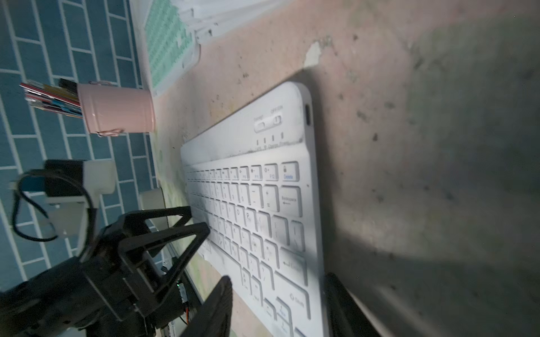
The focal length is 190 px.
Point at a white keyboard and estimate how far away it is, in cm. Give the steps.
Position in the image: (250, 169)
Edges: (244, 107), (260, 320)
Size in pixels = √((260 - 244)² + (320 - 107)²) = 214 px
Physical size ≈ 14.2 cm
Depth = focal length · physical size / size in pixels = 190 · 14.2 / 214 = 12.6 cm
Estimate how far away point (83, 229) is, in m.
0.163
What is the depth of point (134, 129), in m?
0.409
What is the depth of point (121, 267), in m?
0.159
